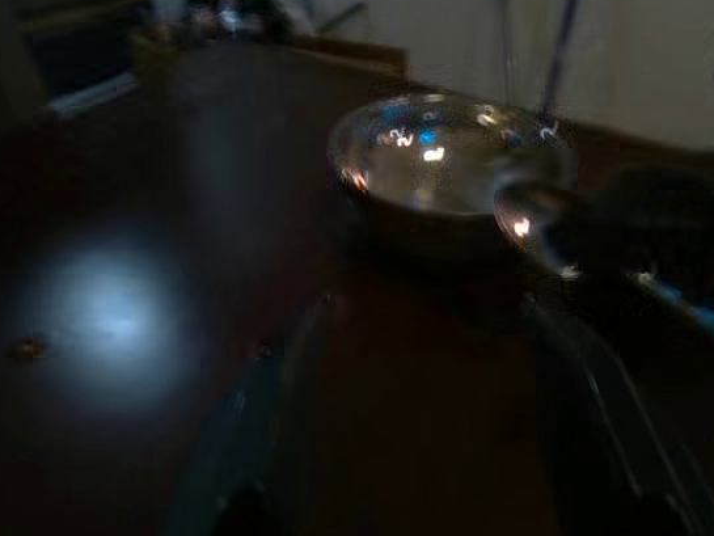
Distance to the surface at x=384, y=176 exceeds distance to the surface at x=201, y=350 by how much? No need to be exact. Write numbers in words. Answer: Ten centimetres.
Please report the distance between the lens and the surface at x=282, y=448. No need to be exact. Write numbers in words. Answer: Seven centimetres.
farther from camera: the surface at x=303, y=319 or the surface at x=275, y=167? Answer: The surface at x=275, y=167.
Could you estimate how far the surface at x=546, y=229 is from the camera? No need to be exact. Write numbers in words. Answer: Twenty-nine centimetres.
